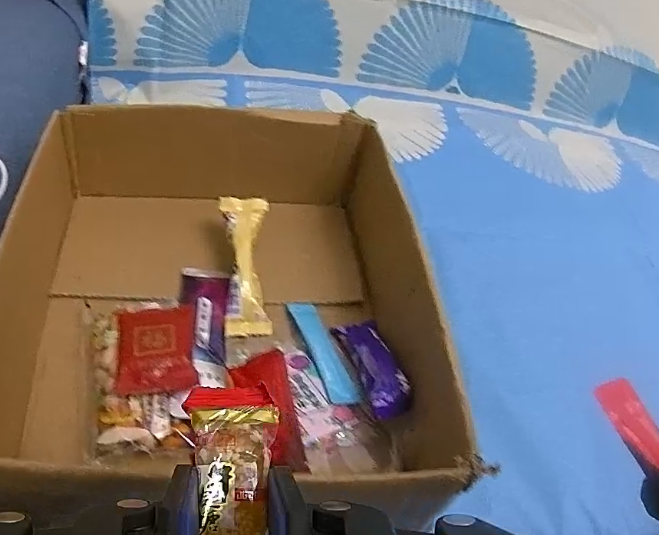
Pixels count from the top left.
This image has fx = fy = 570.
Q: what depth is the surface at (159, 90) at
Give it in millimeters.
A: 696
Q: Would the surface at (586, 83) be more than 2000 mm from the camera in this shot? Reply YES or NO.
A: NO
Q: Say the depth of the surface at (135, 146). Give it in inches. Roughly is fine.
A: 19
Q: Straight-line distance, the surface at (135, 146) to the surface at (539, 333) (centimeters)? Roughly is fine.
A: 41
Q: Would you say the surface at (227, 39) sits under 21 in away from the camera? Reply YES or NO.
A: NO
